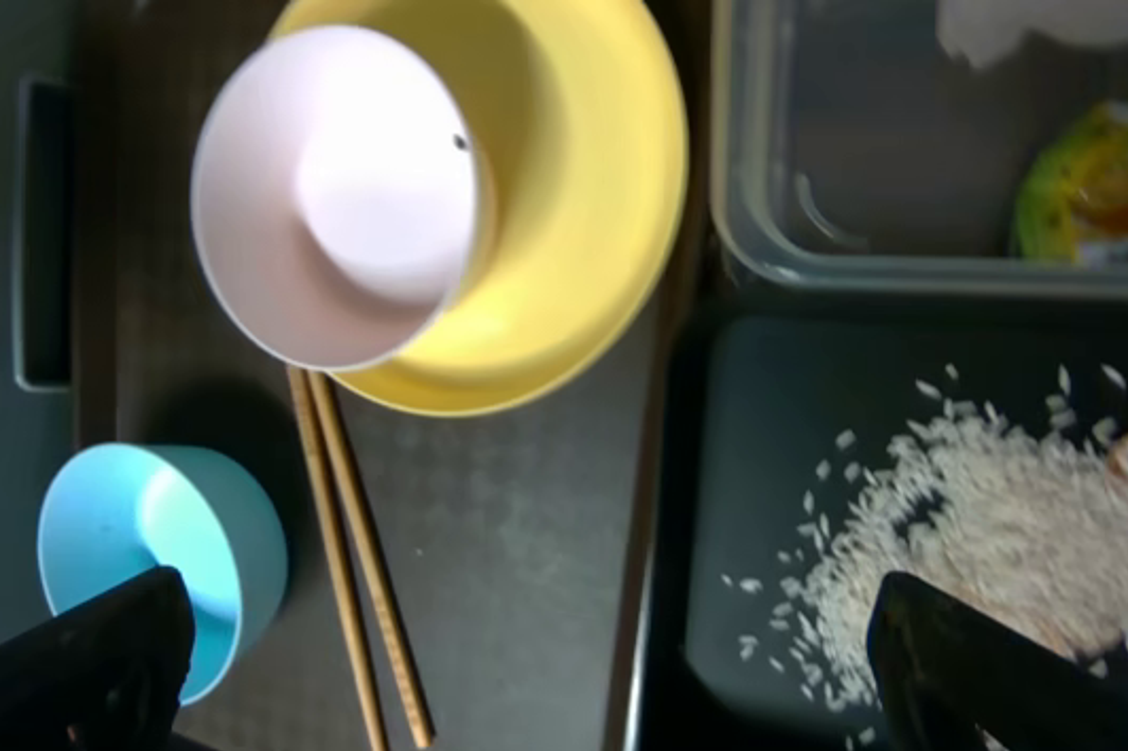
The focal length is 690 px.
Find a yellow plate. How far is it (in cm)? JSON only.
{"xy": [554, 66], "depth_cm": 25.6}
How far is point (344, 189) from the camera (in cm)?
29.1
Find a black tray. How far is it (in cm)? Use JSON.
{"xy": [798, 368], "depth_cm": 24.1}
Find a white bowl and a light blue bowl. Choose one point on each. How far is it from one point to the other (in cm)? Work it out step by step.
White bowl: at (342, 202), depth ≈ 29.3 cm
Light blue bowl: at (149, 505), depth ≈ 35.1 cm
Gap in the image plane ≈ 18.1 cm
Depth gap = 35.1 - 29.3 = 5.8 cm
Total distance = sqrt(gap in the image plane^2 + depth gap^2) = sqrt(18.1^2 + 5.8^2) = 19.0 cm
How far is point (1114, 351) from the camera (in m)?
0.209
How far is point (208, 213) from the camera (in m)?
0.264
